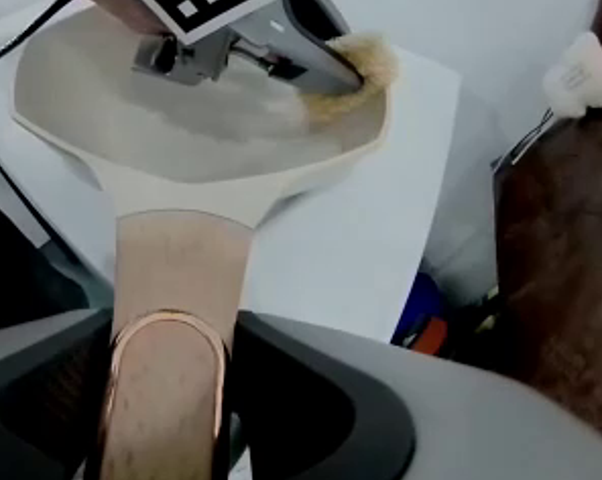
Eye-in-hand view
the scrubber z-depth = 22.4 cm
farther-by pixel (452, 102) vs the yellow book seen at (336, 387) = No yellow book visible
